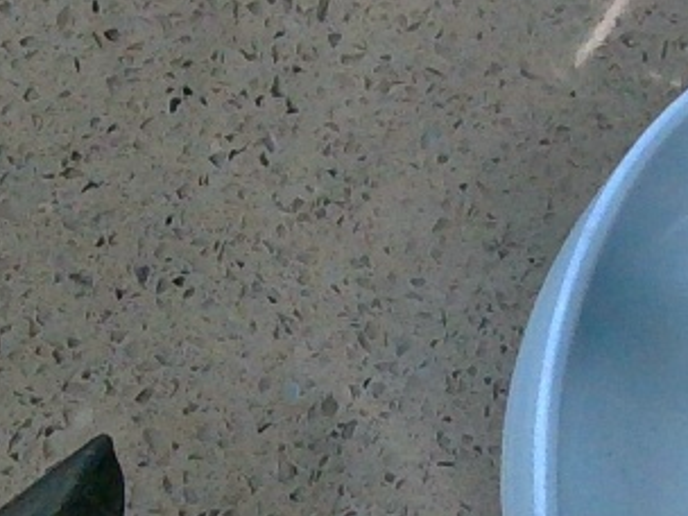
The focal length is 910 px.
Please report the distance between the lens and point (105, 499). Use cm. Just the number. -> 9.6
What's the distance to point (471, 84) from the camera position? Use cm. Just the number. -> 17.2
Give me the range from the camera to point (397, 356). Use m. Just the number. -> 0.155
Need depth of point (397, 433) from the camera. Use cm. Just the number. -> 15.2
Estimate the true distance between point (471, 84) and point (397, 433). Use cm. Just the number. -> 6.8
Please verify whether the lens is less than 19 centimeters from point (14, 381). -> yes
